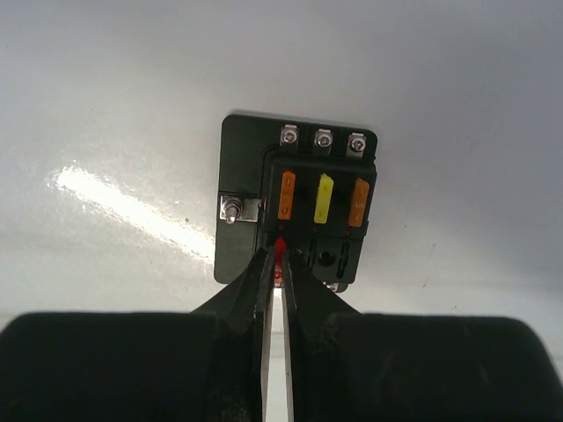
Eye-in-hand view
Is the fuse box @ x=298, y=167 nearer the camera than the spot at x=292, y=260, or is it the reverse?
=> the spot at x=292, y=260
Is the spot at x=534, y=59 less than 100 mm out from the lens? (Y/N)
=> N
Give me the range from the camera to the spot at x=202, y=73. (Unit: mm)
=> 149 mm
